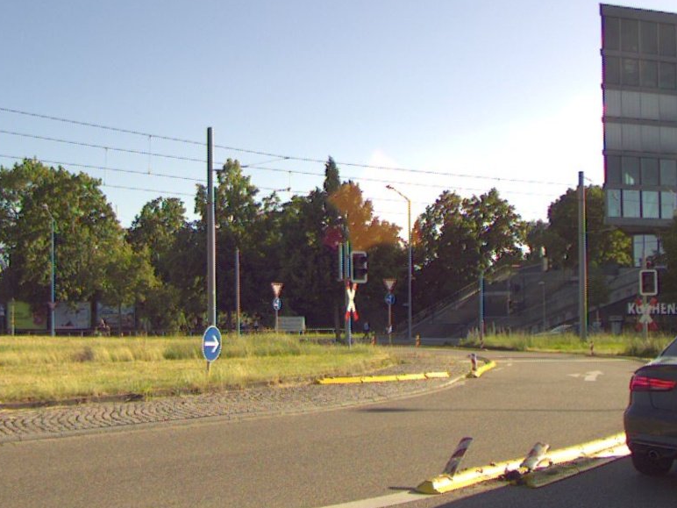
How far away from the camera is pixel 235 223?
215ft

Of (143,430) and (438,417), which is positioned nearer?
(143,430)

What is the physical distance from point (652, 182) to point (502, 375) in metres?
72.0

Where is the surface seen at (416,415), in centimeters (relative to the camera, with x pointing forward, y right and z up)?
(1155, 98, -204)

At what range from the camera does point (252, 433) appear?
9471 mm

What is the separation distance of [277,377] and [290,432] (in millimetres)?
5663

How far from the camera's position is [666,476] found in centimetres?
777

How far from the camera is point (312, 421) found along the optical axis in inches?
419

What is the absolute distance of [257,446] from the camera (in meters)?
8.66

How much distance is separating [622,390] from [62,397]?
7400mm

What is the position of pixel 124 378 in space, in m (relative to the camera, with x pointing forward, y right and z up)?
(12.75, -3.24, -1.82)

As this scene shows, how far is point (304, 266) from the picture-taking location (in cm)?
6011

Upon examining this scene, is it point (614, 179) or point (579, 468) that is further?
point (614, 179)

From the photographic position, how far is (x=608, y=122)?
274ft

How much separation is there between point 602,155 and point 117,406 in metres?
77.6

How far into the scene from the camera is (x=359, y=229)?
61446mm

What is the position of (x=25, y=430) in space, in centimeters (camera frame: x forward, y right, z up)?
(900, -341, -185)

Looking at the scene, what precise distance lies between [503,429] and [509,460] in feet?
7.44

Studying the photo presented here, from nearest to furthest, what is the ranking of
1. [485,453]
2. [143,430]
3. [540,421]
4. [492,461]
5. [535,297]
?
[492,461], [485,453], [143,430], [540,421], [535,297]

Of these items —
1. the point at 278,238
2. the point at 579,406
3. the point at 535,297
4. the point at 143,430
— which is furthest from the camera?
the point at 535,297

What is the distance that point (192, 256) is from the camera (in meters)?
63.6

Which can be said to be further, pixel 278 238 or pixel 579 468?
pixel 278 238

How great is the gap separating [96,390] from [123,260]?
182 ft
